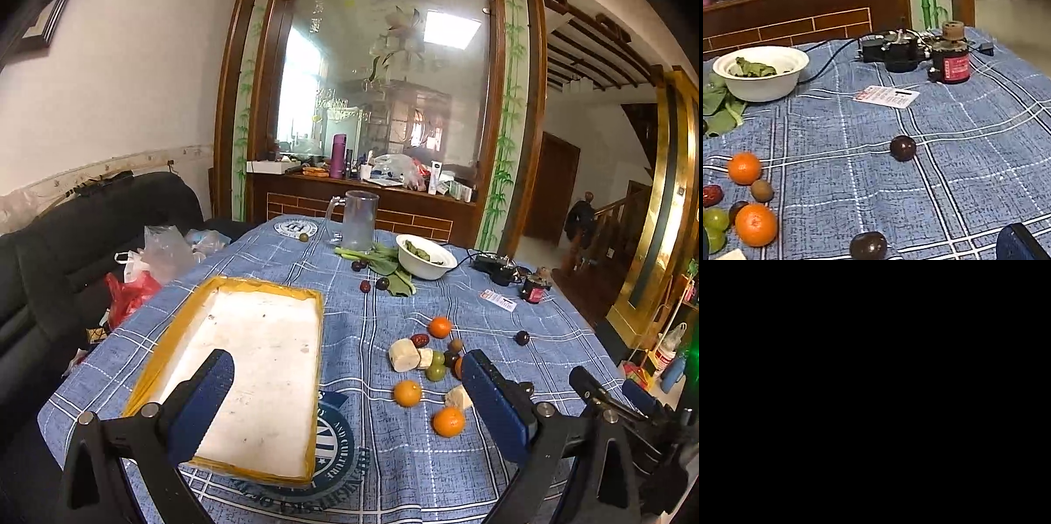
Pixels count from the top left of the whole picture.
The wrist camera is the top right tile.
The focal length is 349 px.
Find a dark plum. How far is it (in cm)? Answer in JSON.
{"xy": [867, 247], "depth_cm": 24.3}
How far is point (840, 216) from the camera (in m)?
0.30
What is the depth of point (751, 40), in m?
1.21
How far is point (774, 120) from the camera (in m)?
0.45
